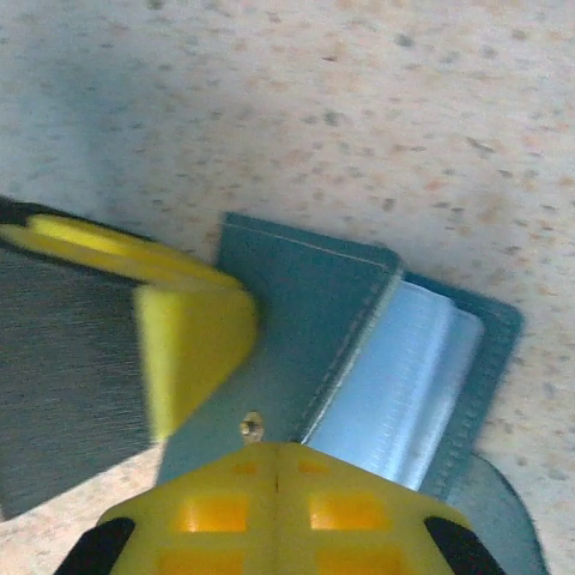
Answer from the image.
Give the lateral move that would center the gripper on the small metal snap at <253, 422>. I need it in mm. No need to be exact. Write numbers in words. Answer: left by six millimetres
how far do the fingers have to go forward to get to the small metal snap at <253, 422>
I need it in mm. No need to be exact. Write numbers in words. Answer: twenty-eight millimetres
